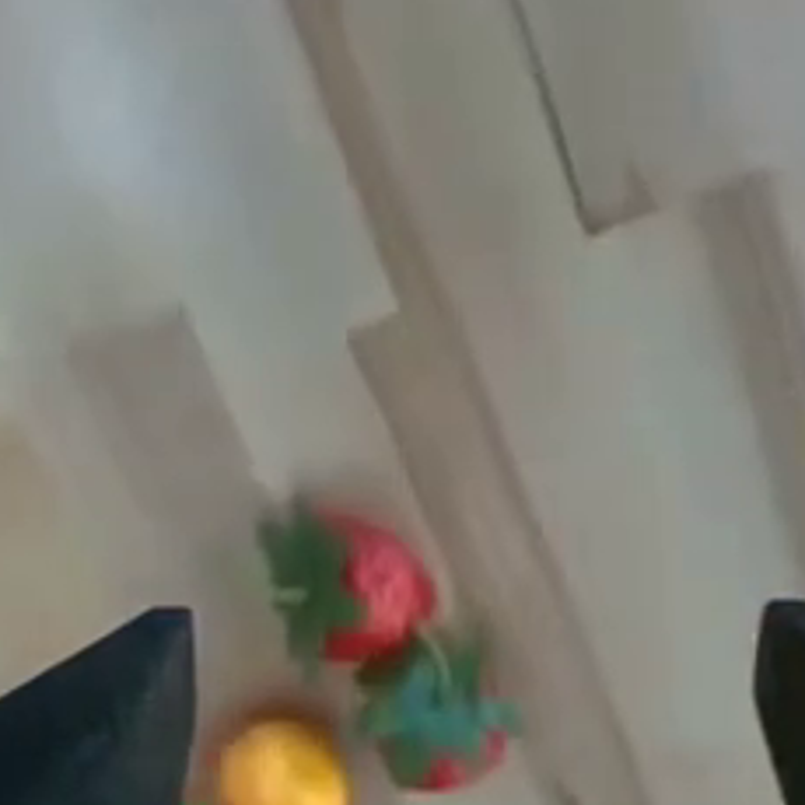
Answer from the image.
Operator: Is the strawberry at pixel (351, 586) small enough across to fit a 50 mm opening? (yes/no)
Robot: yes
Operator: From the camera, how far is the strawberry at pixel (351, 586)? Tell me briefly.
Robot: Maybe 251 mm.
